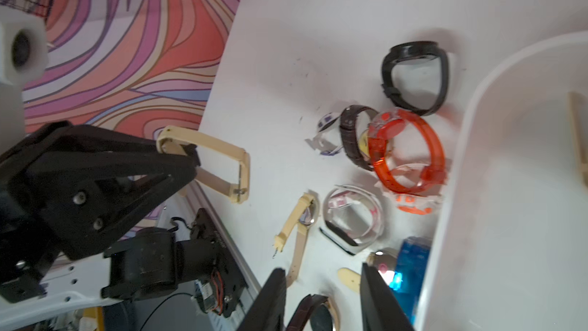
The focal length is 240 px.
Query: Swinging the camera right or left: which one points it more at the black watch seen at (421, 49)?
Result: Right
Query: Sweeping your gaze up the frame from its lower edge, which would you notice first, the black watch seen at (421, 49) or the cream watch seen at (302, 216)?
Result: The cream watch
Query: Relative to the black watch seen at (421, 49), does the cream watch seen at (302, 216) belong to the foreground or the background of the shot?
Result: The background
Query: A robot computes the horizontal offset from the black watch seen at (421, 49) to the cream watch seen at (302, 216) in image pixels, with x increasing rightward. Is that offset positive or negative?
Result: Negative
